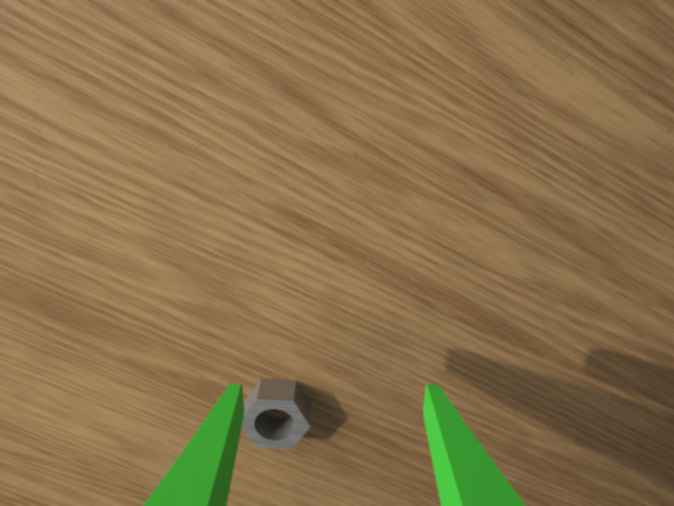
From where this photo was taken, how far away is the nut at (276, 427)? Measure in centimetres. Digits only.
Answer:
22.5
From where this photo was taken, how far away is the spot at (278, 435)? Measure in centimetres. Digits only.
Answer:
22.1
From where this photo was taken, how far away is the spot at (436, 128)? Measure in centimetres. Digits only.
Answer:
17.9
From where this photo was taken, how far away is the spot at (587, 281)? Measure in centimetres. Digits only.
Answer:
20.3
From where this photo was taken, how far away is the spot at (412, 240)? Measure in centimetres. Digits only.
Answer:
19.6
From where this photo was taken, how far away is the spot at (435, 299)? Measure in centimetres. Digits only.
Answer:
20.6
